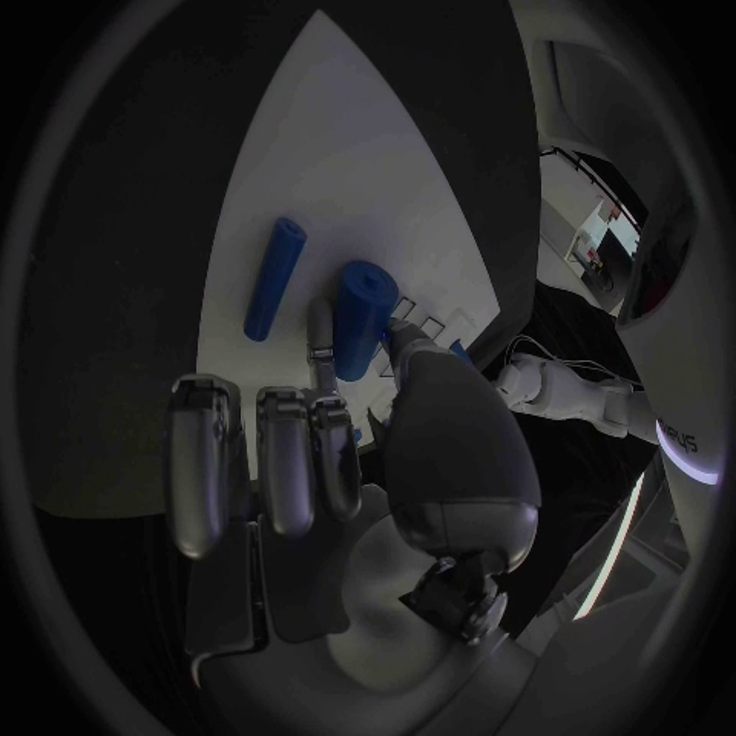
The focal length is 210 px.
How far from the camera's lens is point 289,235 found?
0.073 metres

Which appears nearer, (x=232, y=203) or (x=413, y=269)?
(x=232, y=203)

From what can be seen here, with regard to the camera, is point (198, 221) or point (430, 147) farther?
point (430, 147)

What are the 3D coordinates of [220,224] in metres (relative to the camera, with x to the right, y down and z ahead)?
(-0.060, -0.048, 0.067)

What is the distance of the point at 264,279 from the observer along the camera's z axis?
81 mm

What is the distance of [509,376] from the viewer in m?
0.359

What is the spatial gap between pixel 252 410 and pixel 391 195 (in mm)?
163

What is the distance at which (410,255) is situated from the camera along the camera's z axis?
0.434 feet

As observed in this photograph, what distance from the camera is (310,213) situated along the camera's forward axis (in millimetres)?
85

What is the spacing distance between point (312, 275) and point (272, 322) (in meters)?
0.031

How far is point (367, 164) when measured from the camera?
80mm

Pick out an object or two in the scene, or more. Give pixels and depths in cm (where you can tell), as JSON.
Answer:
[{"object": "thick blue cylinder", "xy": [367, 315]}, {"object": "thinner blue rod", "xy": [275, 275], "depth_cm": 8.0}]

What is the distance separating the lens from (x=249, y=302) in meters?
0.099

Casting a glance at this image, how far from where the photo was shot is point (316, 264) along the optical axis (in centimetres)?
10.5

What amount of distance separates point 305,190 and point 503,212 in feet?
0.589

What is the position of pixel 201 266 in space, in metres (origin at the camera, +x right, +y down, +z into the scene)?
(-0.075, -0.038, 0.075)

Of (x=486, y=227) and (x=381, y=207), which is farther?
(x=486, y=227)

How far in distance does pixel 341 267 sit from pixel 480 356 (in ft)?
1.567
